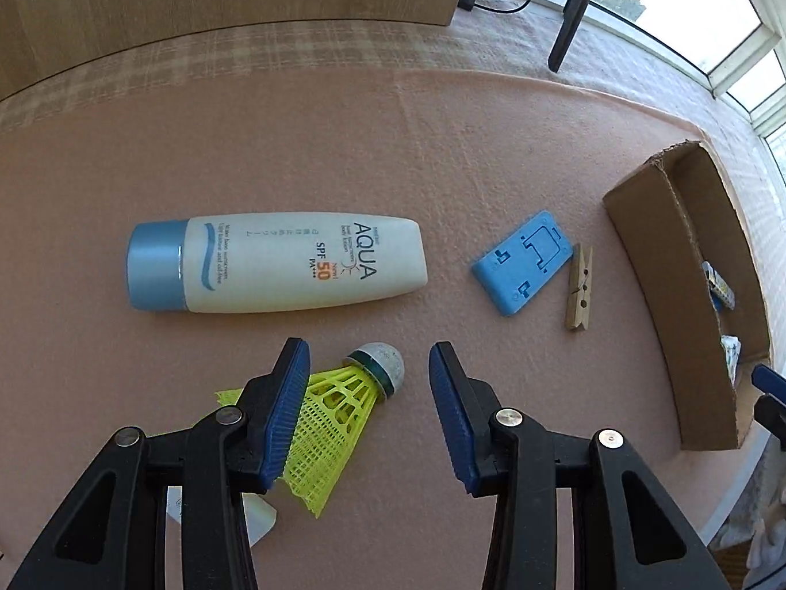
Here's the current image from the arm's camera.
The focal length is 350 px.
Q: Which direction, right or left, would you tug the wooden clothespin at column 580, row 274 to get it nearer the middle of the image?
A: Left.
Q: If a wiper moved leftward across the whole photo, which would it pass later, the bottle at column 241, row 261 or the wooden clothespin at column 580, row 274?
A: The bottle.
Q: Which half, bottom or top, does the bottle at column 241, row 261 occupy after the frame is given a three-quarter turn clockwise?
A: Bottom.
